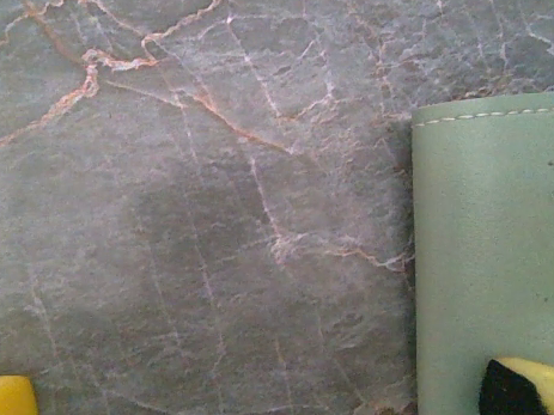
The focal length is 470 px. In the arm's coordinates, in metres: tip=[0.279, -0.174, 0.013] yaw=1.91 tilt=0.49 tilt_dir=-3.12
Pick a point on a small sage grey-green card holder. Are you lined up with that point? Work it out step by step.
Small sage grey-green card holder: pixel (527, 178)
Spot straight below the gripper: (251, 375)
Offset right in the image ≈ 0.051 m
Offset up in the image ≈ 0.039 m
Image right, in the arm's axes = (cos(yaw), sin(yaw)) = (cos(1.91), sin(1.91)) = (-0.333, 0.943)
Image up, in the arm's axes = (-sin(yaw), cos(yaw)) = (-0.943, -0.333)
Move = offset right × image right + offset up × image up = 0.051 × (-0.333, 0.943) + 0.039 × (-0.943, -0.333) = (-0.054, 0.035) m
Goal = tip + move = (0.279, -0.174) + (-0.054, 0.035) = (0.225, -0.139) m
Distance to move = √((-0.054)² + 0.035²) = 0.064 m
Lined up (within 0.02 m)? 0.064 ≥ 0.02, so no
